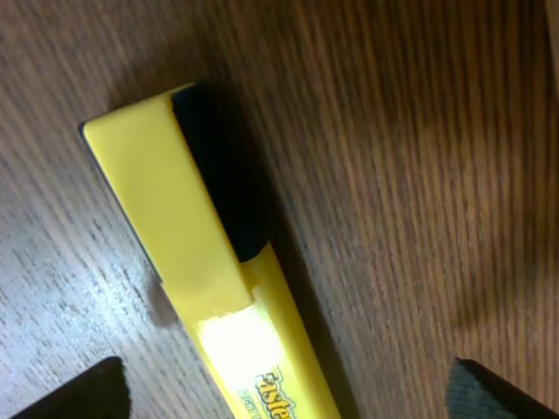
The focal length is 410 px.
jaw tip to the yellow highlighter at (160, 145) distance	2 inches.
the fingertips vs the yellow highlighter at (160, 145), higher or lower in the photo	Lower.
